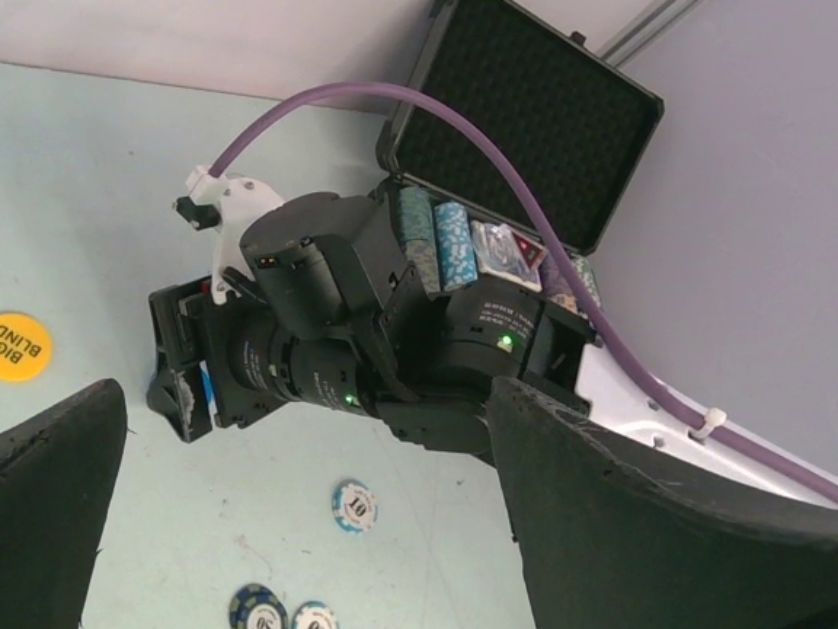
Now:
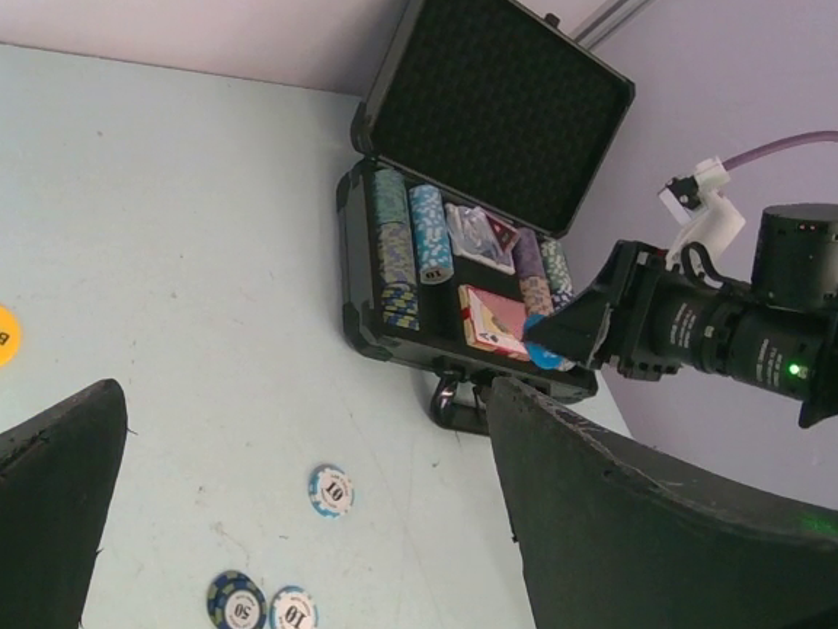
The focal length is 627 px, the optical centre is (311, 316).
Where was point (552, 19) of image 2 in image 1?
[577, 37]
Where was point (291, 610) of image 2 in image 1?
[313, 626]
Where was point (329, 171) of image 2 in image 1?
[354, 188]
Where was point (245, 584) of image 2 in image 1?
[267, 598]
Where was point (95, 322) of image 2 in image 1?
[123, 336]
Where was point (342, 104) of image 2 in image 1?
[368, 122]
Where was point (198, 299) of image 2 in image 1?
hidden
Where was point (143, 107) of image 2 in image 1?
[173, 127]
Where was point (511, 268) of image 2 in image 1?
[537, 285]
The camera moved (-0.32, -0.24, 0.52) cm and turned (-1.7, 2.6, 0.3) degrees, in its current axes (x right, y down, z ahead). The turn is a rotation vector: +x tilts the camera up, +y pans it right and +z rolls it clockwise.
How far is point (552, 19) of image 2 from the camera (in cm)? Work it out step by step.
In image 1: (577, 37)
Lens distortion: small
With the camera's turn undone = (577, 37) rotated by (1.7, -2.6, -0.3) degrees = (546, 18)
Parallax in x = 546 - 552 = -6 px, too small to triangulate
Depth by eye ~ 69.9 cm
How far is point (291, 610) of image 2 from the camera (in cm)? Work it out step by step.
In image 1: (313, 626)
Lens distortion: small
With the camera's turn undone = (313, 626) rotated by (1.7, -2.6, -0.3) degrees = (286, 603)
Parallax in y = 603 - 610 = -7 px, too small to triangulate
Depth by eye ~ 46.0 cm
